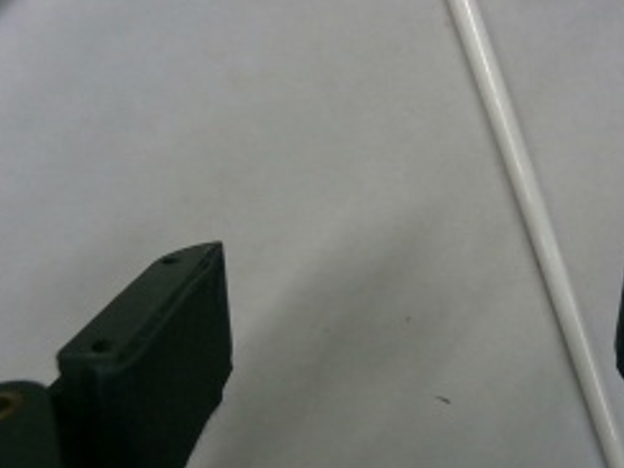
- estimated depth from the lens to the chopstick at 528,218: 14.2 centimetres
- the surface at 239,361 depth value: 13.9 centimetres
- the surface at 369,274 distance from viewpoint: 14.1 centimetres
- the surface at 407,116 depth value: 14.5 centimetres
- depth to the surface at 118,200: 14.4 centimetres
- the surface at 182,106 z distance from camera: 14.7 centimetres
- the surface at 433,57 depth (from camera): 14.7 centimetres
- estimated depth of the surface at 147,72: 14.8 centimetres
